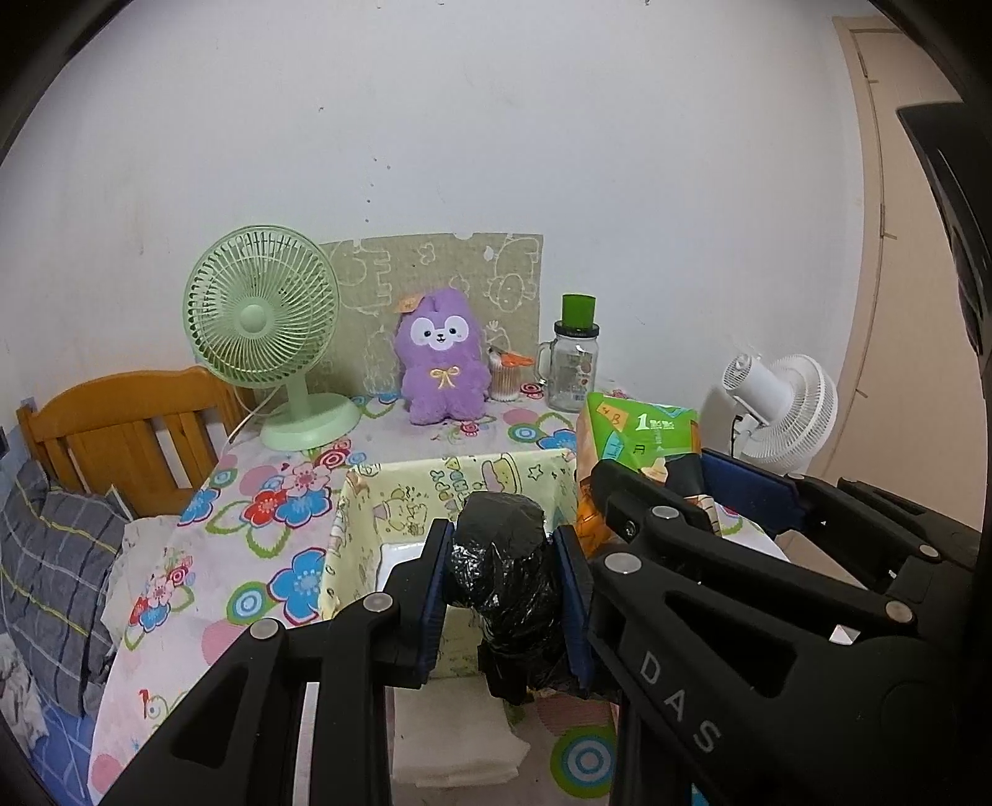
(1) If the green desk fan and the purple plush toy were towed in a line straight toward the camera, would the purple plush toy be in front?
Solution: no
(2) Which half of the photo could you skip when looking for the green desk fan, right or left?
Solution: right
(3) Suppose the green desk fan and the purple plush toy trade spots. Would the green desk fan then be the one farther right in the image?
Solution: yes
